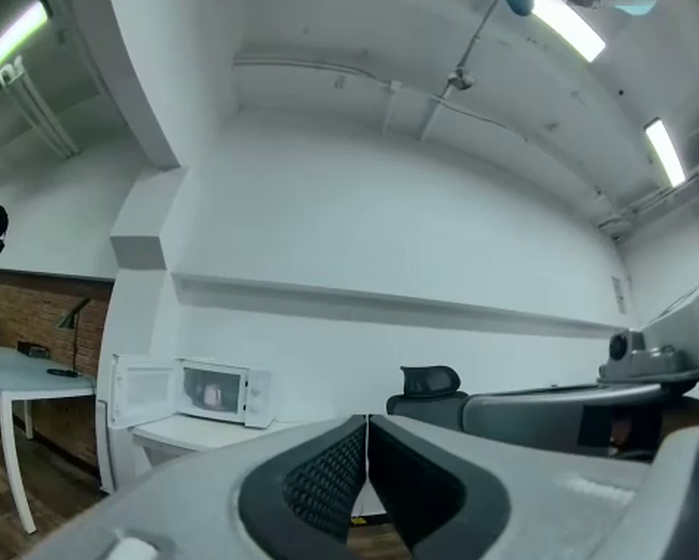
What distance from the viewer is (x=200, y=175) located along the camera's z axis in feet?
4.48

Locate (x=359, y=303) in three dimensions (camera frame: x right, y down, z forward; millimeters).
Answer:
(60, 149, 1399)

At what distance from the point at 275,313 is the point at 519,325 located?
1905mm

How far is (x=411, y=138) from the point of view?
74.47 inches

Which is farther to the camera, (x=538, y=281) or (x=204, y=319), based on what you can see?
(x=538, y=281)

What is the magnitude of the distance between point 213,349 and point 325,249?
889mm

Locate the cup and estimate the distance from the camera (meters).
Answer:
[210, 394], 0.856 meters

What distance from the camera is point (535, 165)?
189.4cm

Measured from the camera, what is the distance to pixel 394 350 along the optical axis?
132.2 centimetres

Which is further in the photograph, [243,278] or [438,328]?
[438,328]

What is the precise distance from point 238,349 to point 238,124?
181.4 cm

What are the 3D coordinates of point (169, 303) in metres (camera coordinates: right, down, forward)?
(-1.064, 0.111, 1.129)

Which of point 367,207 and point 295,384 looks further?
point 367,207

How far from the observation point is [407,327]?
138.8 centimetres

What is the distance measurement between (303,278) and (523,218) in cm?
215.3

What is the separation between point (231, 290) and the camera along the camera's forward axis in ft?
4.31

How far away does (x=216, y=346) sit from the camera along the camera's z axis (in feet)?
3.88

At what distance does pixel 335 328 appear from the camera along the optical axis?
4.338 feet
